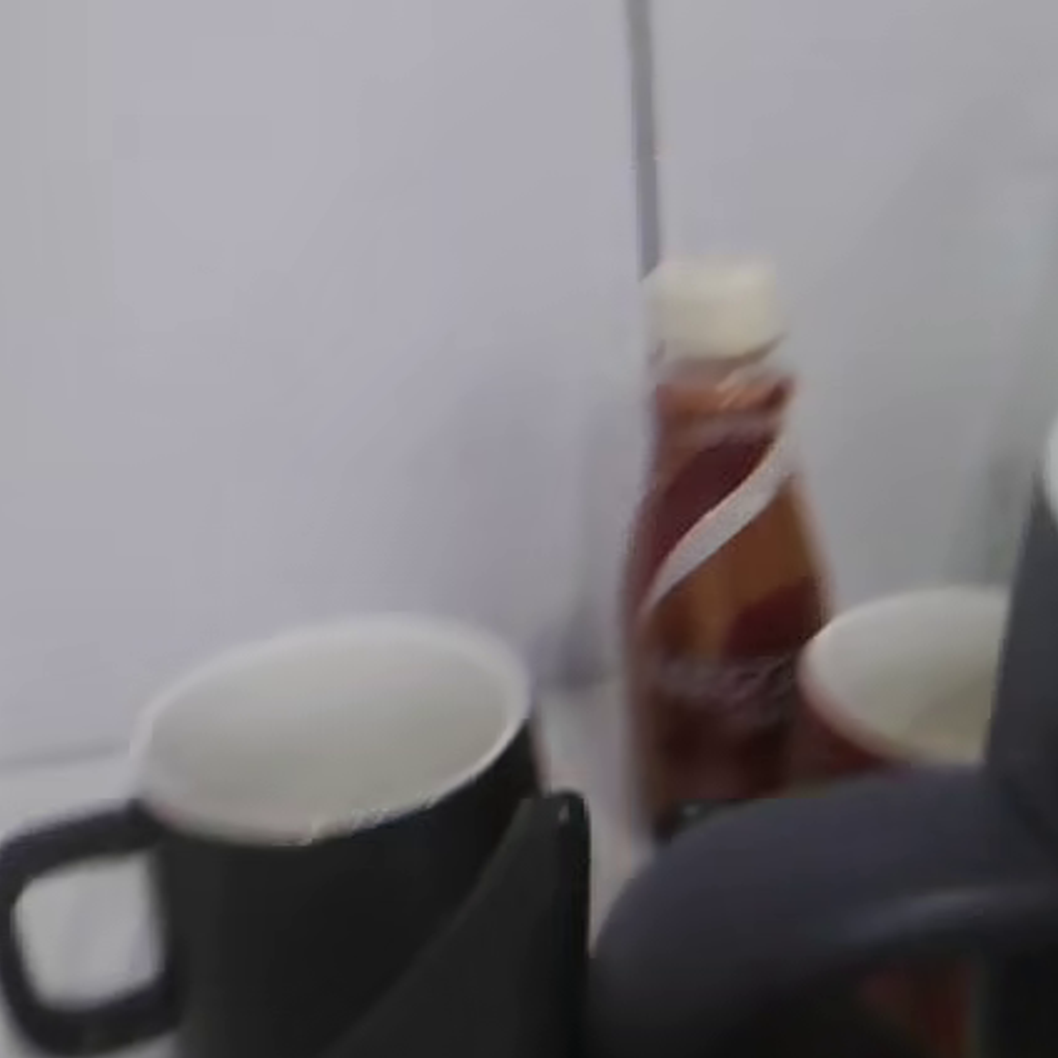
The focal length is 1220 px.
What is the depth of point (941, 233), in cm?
39.3
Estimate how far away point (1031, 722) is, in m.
0.09
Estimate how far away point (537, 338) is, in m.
0.38
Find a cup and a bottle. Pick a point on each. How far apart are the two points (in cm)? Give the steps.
Cup: pixel (338, 772), depth ≈ 28.6 cm
Bottle: pixel (722, 575), depth ≈ 30.6 cm
Gap across the image ≈ 10.3 cm
Depth gap = 30.6 − 28.6 = 2.0 cm
Total distance = √(gap across the image² + depth gap²) = √(10.3² + 2.0²) = 10.5 cm
